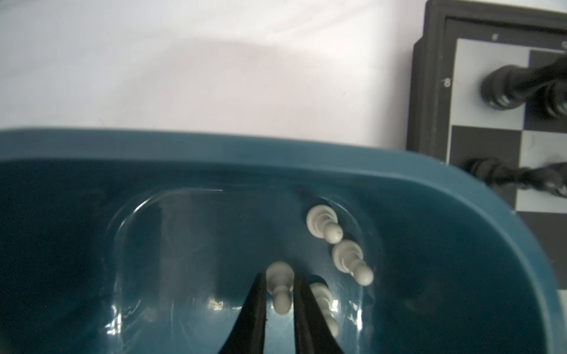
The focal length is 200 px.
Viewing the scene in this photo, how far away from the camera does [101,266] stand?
9.5 cm

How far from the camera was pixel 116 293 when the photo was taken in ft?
0.324

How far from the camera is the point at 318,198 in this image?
103 millimetres

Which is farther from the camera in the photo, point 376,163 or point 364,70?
point 364,70

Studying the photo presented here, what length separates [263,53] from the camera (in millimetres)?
104

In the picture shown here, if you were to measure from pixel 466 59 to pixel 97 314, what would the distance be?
0.206m

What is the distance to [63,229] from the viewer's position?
0.252ft

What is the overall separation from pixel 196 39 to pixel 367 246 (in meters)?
0.133

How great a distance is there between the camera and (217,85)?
0.103 metres

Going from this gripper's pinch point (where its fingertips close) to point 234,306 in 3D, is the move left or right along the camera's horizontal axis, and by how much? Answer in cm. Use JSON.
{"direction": "left", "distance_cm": 2.3}

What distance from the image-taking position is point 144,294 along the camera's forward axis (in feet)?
0.331

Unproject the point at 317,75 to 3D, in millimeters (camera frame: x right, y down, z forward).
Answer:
(20, -48, 106)

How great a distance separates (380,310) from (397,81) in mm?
114

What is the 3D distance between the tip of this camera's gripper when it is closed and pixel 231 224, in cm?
3.6

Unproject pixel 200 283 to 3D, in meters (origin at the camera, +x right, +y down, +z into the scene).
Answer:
(-0.042, 0.054, 0.103)

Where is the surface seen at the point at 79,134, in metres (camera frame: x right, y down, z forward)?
(-0.038, -0.007, 0.038)

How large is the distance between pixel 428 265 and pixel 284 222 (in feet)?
0.201

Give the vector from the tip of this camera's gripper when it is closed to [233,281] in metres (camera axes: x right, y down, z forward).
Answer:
(-0.024, 0.003, 0.010)

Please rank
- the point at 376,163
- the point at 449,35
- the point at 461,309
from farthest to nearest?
the point at 449,35
the point at 461,309
the point at 376,163

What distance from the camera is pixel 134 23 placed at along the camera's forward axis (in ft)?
0.328

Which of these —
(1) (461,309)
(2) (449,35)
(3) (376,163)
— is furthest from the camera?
(2) (449,35)

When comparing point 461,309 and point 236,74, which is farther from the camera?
point 236,74

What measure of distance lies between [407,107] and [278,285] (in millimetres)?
111

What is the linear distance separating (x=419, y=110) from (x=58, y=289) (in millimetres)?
169

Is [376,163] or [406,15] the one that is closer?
[376,163]

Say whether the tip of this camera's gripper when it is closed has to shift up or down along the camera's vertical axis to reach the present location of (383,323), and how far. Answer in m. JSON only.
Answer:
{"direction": "down", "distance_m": 0.021}

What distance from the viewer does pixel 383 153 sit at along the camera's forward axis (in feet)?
0.139
